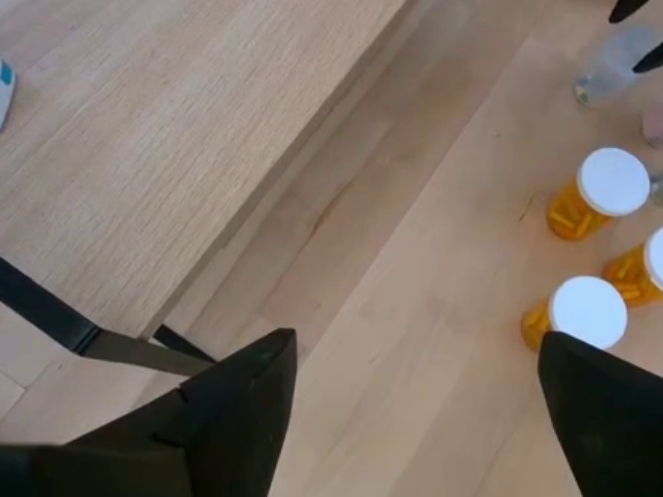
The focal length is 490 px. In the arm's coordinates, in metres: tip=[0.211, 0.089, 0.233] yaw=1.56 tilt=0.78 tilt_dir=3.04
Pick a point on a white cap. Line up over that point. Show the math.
White cap: at (586, 307)
Spot straight below the gripper: (363, 450)
Gap right in the picture ≈ 0.122 m
Gap up in the picture ≈ 0.070 m
Picture right, in the arm's axes = (cos(yaw), sin(yaw)) = (cos(1.56), sin(1.56)) = (0.011, 1.000)
Picture up, in the arm's axes = (-sin(yaw), cos(yaw)) = (-1.000, 0.011)
Move = gap right · picture right + gap up · picture up = 0.122 · (0.011, 1.000) + 0.070 · (-1.000, 0.011) = (-0.069, 0.123) m
Target = tip + move = (0.211, 0.089) + (-0.069, 0.123) = (0.142, 0.212) m
Distance to move = √((-0.069)² + 0.123²) = 0.141 m
Lined up to begin with (within 0.02 m)? 0.141 ≥ 0.02, so no
